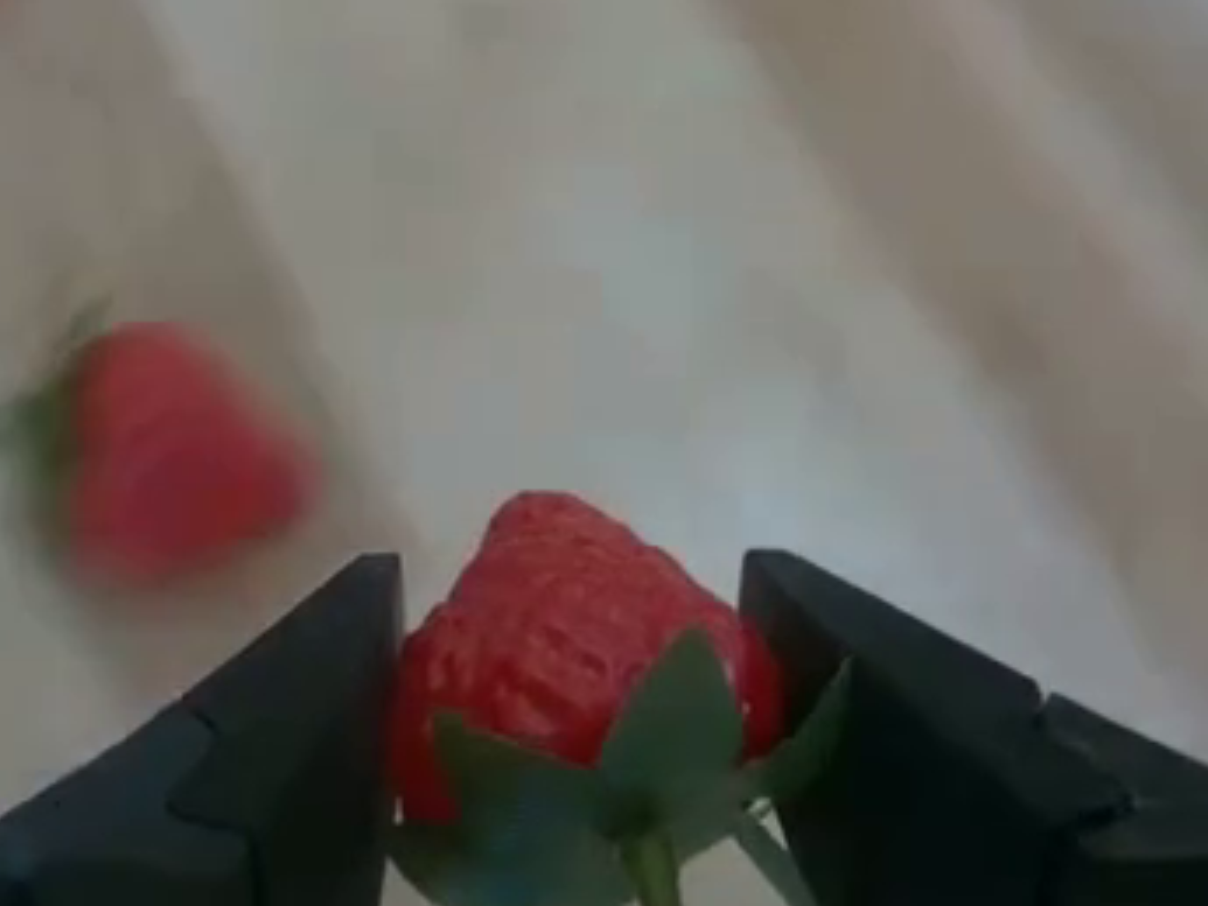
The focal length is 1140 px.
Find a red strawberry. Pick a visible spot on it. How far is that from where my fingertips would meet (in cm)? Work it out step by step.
Where the fingertips would meet: at (578, 592), depth ≈ 10.9 cm
Red strawberry: at (547, 648), depth ≈ 8.8 cm
Forward = object depth - fingertip depth = 8.8 - 10.9 = -2.1 cm
Right of the fingertips ≈ -0.4 cm
Down from the fingertips ≈ 0.1 cm
Straight-line distance = √(forward² + right² + down²) = √((-2.1)² + (-0.4)² + 0.1²) = 2.1 cm
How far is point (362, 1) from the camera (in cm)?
20.0
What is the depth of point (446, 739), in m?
0.087
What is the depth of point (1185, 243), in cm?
18.2
